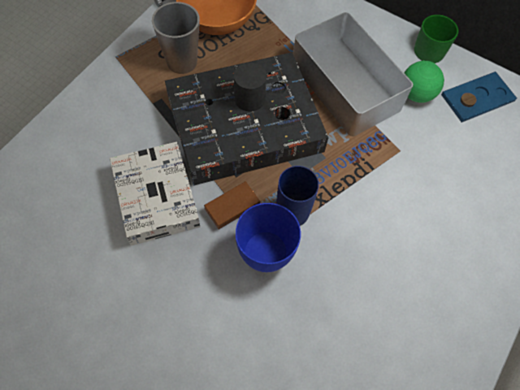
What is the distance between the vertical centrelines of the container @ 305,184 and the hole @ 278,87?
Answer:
19.4 centimetres.
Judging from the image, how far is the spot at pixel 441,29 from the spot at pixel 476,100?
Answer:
14.2 centimetres.
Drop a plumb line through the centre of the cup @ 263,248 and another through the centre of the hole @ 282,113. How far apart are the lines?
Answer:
21.0 centimetres.
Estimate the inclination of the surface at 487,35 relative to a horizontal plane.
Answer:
90 deg.
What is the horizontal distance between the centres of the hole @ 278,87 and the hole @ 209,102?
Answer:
11.1 centimetres.
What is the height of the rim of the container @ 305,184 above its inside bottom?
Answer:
8.2 centimetres.
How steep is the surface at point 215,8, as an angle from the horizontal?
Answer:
2 deg.
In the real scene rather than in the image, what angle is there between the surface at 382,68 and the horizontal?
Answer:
90 deg.
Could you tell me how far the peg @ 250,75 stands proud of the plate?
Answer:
5.6 centimetres.
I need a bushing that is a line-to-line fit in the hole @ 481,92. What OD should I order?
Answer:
2.3 centimetres.
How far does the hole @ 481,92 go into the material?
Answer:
0.5 centimetres.
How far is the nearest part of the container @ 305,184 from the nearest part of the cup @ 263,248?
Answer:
0.5 centimetres.
